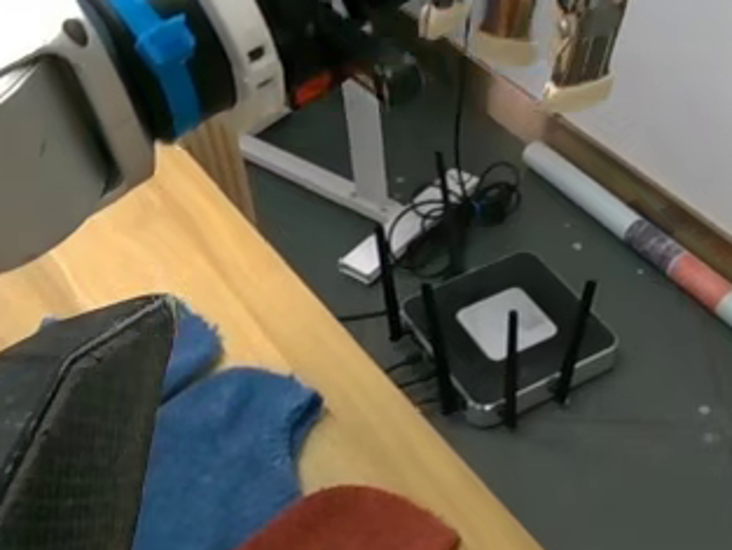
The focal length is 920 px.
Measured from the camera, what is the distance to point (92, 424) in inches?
3.17

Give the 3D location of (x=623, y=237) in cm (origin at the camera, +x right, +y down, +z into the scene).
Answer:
(38.5, -5.6, 134.6)

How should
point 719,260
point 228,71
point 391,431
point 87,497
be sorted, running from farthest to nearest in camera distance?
point 719,260
point 391,431
point 228,71
point 87,497

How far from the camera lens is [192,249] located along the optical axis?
0.491 metres

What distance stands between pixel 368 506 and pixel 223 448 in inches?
2.70

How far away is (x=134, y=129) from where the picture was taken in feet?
0.741

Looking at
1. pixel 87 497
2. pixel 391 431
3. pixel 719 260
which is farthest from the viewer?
pixel 719 260

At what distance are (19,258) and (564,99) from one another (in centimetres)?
17.1

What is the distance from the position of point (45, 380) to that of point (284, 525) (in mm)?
290

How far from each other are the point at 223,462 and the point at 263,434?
0.067ft

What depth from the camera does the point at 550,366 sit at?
1.151 metres

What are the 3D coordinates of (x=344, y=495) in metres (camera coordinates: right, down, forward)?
(-0.008, 0.086, 0.363)

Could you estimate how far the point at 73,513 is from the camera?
76 mm

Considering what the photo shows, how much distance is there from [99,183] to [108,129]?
16 mm

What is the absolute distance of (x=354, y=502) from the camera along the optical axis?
1.181 feet

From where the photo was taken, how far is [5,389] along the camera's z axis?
0.078 metres

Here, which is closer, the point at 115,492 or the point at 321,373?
the point at 115,492

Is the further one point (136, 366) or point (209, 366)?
point (209, 366)

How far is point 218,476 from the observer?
1.235ft

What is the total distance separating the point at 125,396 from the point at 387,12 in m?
0.172

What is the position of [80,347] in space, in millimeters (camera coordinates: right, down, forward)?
(-26, 6, 84)

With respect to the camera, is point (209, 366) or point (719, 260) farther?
point (719, 260)

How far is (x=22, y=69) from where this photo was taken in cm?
20.0
